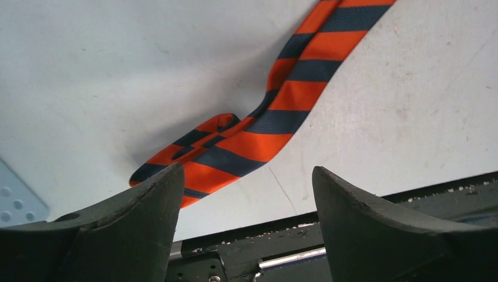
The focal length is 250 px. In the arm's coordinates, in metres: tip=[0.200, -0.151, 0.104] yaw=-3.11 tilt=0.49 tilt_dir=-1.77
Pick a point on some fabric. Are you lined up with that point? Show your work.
Fabric: at (231, 145)
Spot straight below the gripper: (239, 139)
Error right in the image ≈ -0.006 m
Error up in the image ≈ -0.006 m
Image right, in the arm's axes = (cos(yaw), sin(yaw)) = (cos(-3.11), sin(-3.11)) = (-1.000, -0.032)
Image up, in the arm's axes = (-sin(yaw), cos(yaw)) = (0.032, -1.000)
Move = error right · image right + error up · image up = -0.006 · (-1.000, -0.032) + (-0.006) · (0.032, -1.000) = (0.006, 0.006) m
Goal = tip + move = (0.200, -0.151) + (0.006, 0.006) = (0.206, -0.145) m
Distance to move = √(0.006² + 0.006²) = 0.008 m
Lined up (within 0.02 m)? 0.008 < 0.02, so yes
